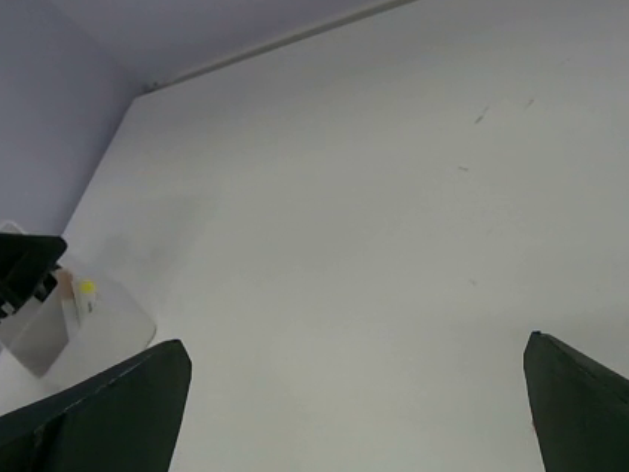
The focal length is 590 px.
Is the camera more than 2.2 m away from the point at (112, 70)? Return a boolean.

False

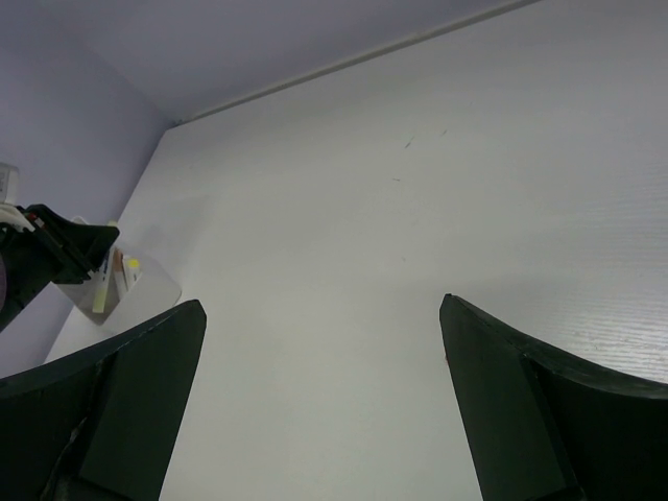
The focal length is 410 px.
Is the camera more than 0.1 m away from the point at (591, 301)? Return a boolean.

True

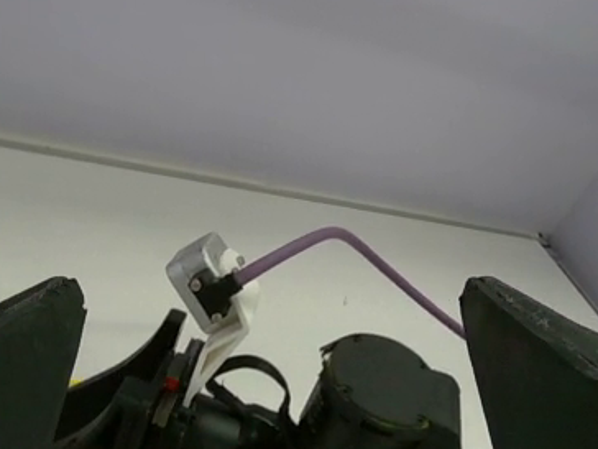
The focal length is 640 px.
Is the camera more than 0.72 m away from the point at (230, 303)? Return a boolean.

False

